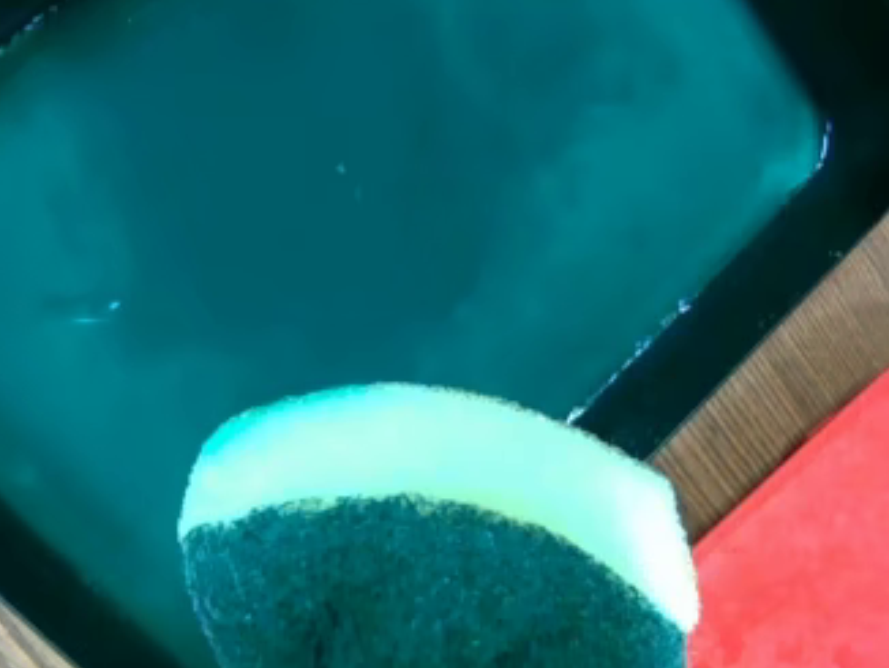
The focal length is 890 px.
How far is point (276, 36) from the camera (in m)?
0.228
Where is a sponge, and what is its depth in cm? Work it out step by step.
Pixel: (437, 554)
Edge pixels: (183, 546), (695, 604)
Span in pixels = sqrt((695 - 183)**2 + (604 - 546)**2) = 515 px
True span ~ 4.8 cm
Depth = focal length * true span / span in pixels = 890 * 4.8 / 515 = 8.3 cm
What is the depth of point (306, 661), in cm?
8.7
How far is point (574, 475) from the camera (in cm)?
7.9
